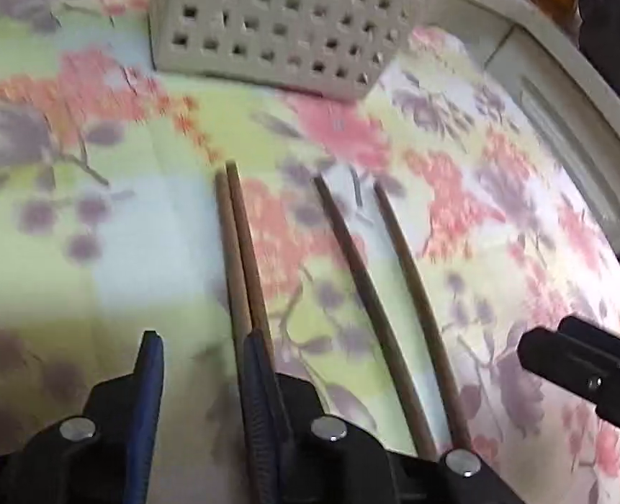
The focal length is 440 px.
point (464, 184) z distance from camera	307 mm
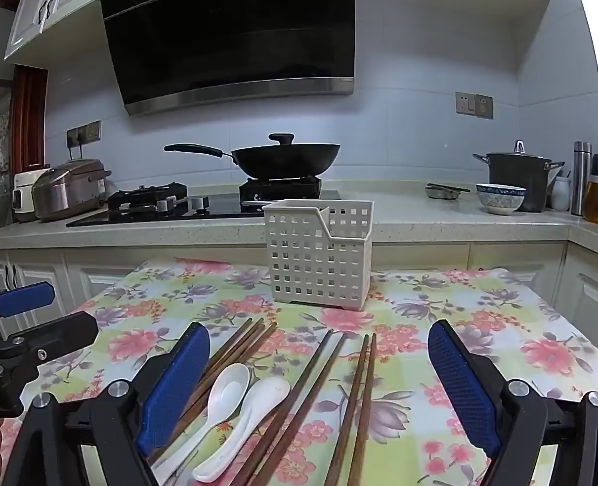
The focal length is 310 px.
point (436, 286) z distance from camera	487 mm
